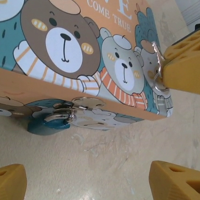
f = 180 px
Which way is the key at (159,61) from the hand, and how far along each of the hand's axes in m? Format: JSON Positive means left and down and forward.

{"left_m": -0.053, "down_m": -0.041, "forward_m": 0.062}

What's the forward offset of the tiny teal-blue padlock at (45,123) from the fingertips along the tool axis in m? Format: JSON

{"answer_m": 0.035}

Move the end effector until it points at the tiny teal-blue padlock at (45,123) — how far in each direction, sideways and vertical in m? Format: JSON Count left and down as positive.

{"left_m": 0.027, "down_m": -0.005}

